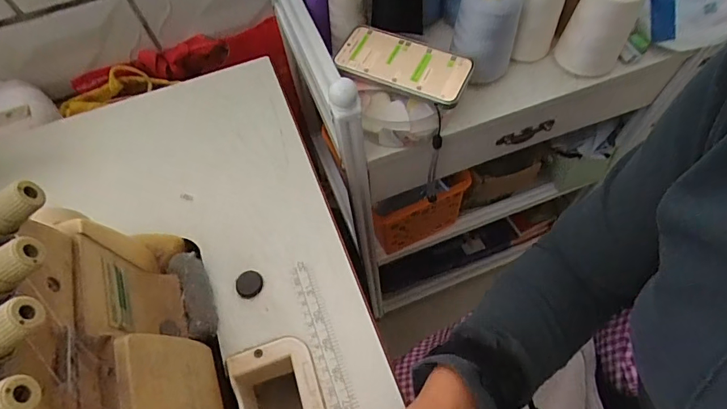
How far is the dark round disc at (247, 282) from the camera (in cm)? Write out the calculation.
Opposite edges: (249, 270), (249, 299)
Actual size across the line of sight ≈ 2.7 cm
Size in pixels = 299 - 270 = 29 px
Focal length ≈ 430 px
Distance from the camera = focal length × actual size / size in pixels = 430 × 2.7 / 29 = 40.0 cm
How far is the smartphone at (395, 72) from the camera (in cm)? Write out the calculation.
Opposite edges: (342, 44), (466, 86)
Actual size across the line of sight ≈ 14.8 cm
Size in pixels = √((466 - 342)² + (86 - 44)²) = 131 px
Distance from the camera = focal length × actual size / size in pixels = 430 × 14.8 / 131 = 48.6 cm
